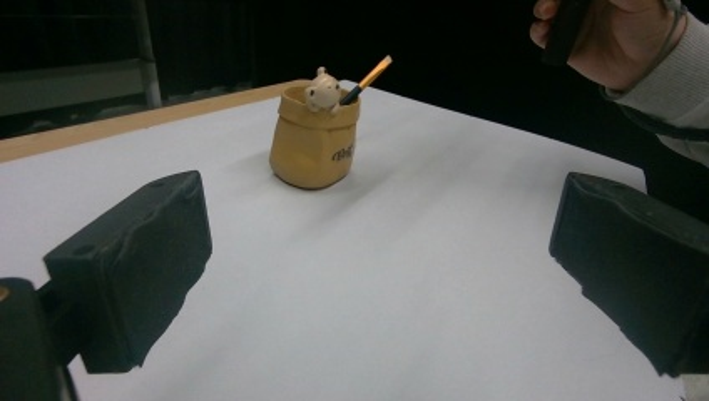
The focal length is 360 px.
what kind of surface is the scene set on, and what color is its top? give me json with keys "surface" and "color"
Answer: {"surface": "table", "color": "white"}
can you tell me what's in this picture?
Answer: a robot gripper's two dark jaws frame a tan pot with a little animal figure on its rim and a stick-like item poking out, while someone's hand holds something dark at the top right.
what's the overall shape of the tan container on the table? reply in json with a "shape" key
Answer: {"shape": "rounded sack"}
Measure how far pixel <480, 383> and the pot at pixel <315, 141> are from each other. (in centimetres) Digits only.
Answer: 21.7
